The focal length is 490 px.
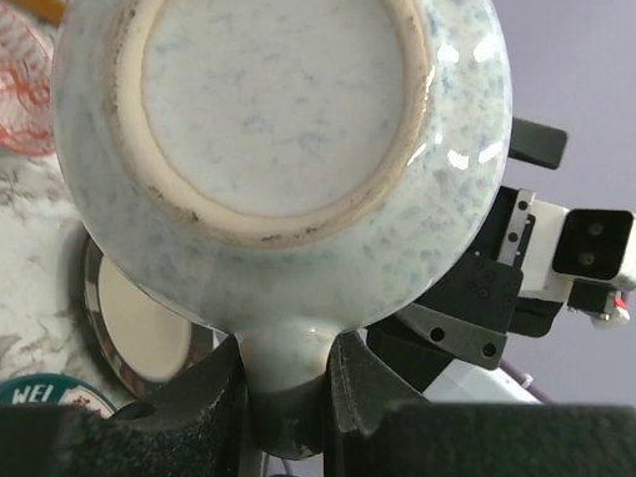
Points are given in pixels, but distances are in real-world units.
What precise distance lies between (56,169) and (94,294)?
0.124m

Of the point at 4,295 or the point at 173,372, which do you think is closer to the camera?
the point at 4,295

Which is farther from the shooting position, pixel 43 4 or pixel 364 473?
pixel 43 4

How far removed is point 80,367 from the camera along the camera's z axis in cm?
41.0

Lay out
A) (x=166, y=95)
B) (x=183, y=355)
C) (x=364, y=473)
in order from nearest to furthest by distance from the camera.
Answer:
(x=364, y=473) → (x=166, y=95) → (x=183, y=355)

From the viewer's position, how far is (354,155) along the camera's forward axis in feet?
0.327

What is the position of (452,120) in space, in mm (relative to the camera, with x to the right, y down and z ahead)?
(28, -25, 103)

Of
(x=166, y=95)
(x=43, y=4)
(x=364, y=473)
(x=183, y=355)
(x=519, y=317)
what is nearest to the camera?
(x=364, y=473)

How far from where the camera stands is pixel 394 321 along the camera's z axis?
10.84 inches

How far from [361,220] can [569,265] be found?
0.758ft

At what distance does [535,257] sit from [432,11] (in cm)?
23.1

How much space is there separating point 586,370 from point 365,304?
25.82 inches

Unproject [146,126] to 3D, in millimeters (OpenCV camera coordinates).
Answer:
(-34, -22, 98)

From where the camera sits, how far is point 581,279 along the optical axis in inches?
10.89

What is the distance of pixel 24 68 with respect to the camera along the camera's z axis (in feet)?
1.290

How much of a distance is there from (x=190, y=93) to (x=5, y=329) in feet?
1.102

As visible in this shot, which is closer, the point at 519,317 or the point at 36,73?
the point at 519,317

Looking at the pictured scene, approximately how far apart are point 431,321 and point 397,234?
167 mm

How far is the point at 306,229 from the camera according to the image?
98 mm

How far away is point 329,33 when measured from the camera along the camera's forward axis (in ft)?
0.328

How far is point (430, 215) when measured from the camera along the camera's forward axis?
0.105m

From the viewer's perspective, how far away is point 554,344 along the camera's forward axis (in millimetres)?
639

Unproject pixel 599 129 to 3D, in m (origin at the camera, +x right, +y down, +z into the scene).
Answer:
(0.329, -0.128, 0.572)
